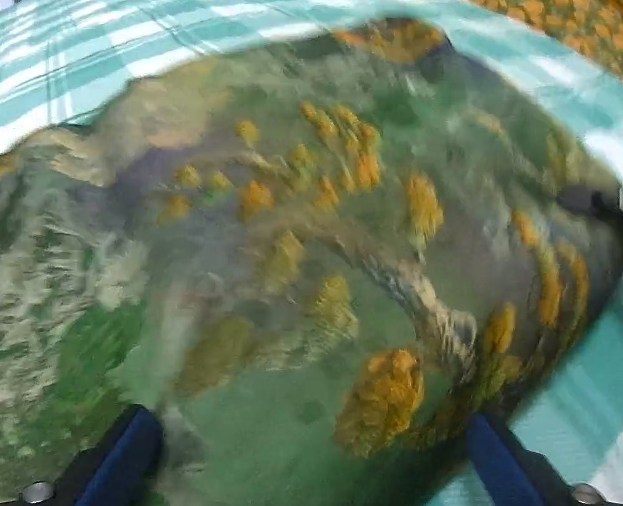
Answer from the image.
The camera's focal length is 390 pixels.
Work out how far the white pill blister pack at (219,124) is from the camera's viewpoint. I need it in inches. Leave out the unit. White pill blister pack not visible
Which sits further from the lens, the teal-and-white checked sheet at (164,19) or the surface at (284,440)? teal-and-white checked sheet at (164,19)
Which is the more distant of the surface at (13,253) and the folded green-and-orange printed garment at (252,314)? surface at (13,253)
